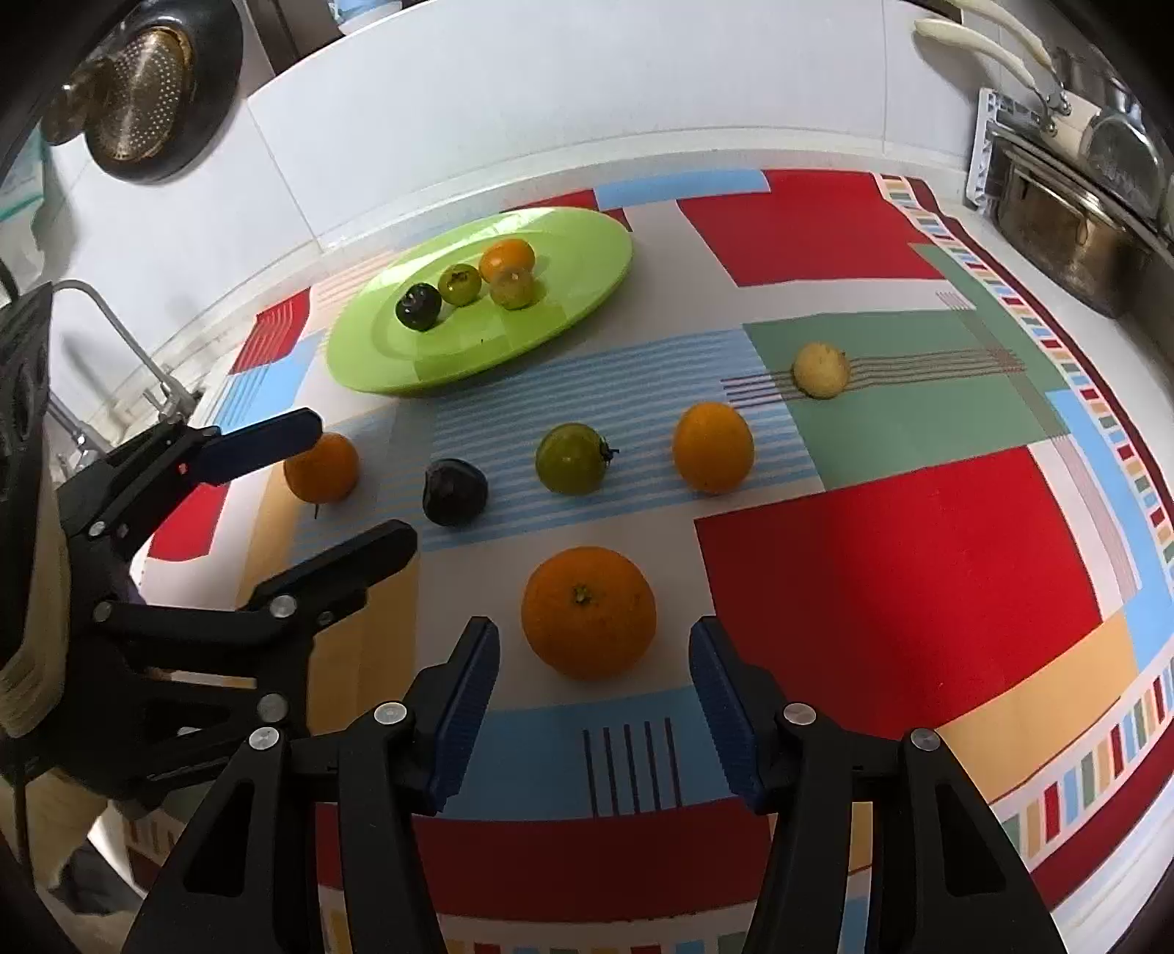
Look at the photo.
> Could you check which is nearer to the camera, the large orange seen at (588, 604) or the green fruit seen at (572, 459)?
The large orange.
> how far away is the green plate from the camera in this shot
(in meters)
Around 0.273m.
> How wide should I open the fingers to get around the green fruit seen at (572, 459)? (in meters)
Around 0.027m.
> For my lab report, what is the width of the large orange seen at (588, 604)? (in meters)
Around 0.038m.
